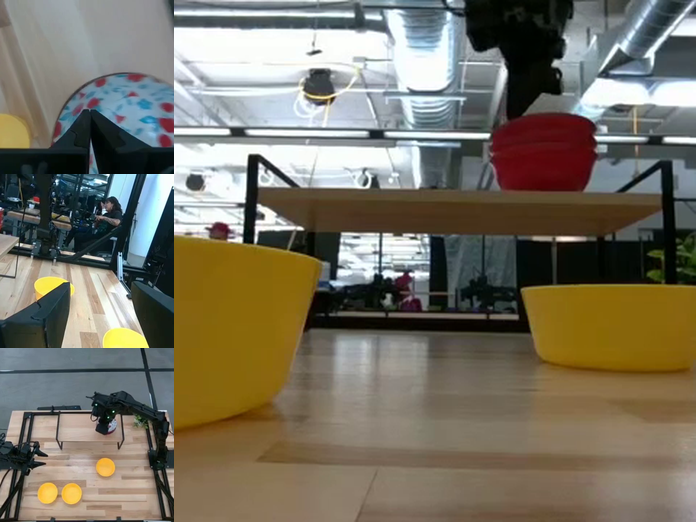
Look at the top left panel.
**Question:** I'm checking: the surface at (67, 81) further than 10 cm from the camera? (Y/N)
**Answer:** Y

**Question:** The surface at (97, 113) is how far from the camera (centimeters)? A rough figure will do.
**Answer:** About 10 cm.

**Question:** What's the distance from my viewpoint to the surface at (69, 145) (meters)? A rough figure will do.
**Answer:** 0.06 m, roughly.

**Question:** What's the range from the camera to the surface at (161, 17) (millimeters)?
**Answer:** About 204 mm.

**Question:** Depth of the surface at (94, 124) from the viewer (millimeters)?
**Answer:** The surface at (94, 124) sits about 87 mm away.

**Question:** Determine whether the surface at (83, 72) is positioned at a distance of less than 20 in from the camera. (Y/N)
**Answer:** Y

